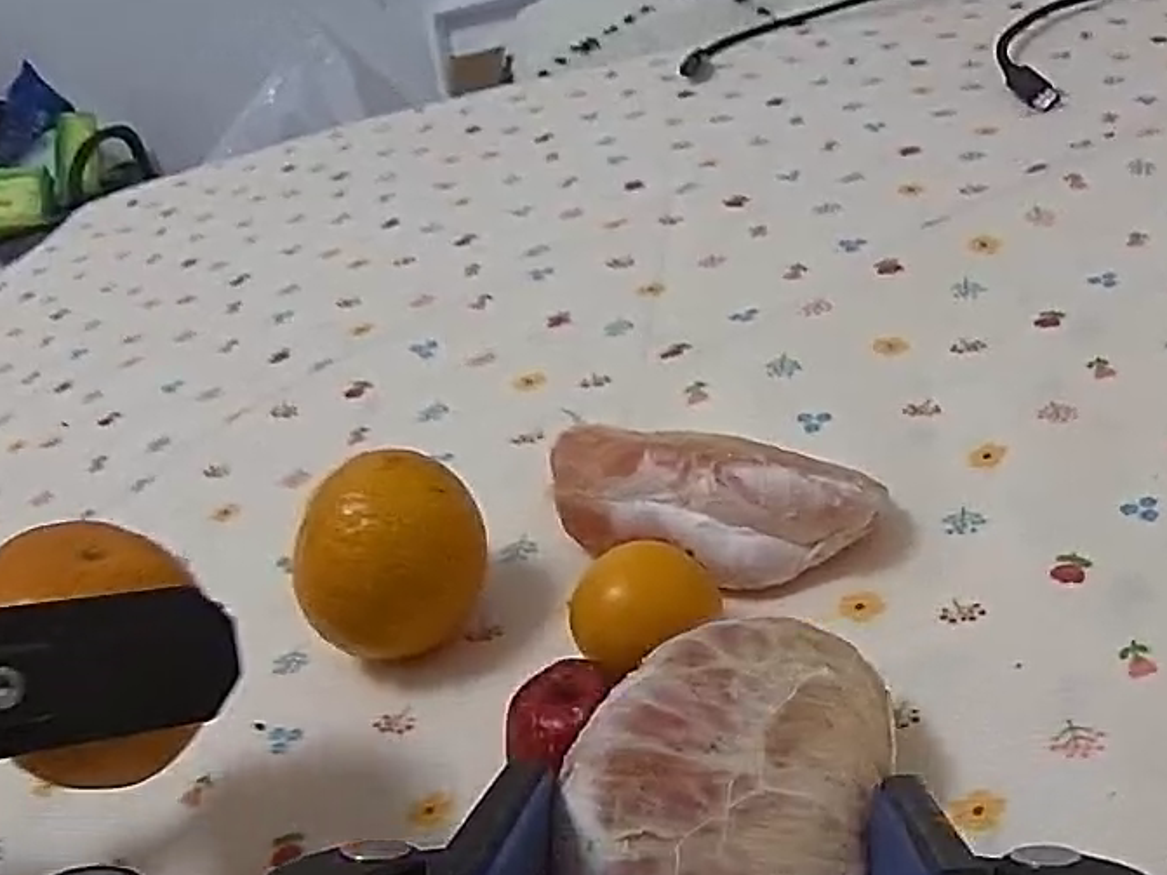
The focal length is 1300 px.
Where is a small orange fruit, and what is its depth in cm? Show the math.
Pixel: (640, 595)
Edge pixels: (574, 637), (698, 561)
Size in pixels = √((698 − 574)² + (637 − 561)²) = 145 px
Real size ≈ 2.4 cm
Distance from the camera = focal length × real size ÷ size in pixels = 1300 × 2.4 ÷ 145 = 21.5 cm
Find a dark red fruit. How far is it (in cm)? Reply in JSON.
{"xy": [533, 721], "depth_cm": 19.1}
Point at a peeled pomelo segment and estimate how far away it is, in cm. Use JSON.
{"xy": [755, 508], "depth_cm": 22.5}
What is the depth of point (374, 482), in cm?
22.5
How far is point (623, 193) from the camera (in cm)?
40.4
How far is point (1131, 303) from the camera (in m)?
0.287
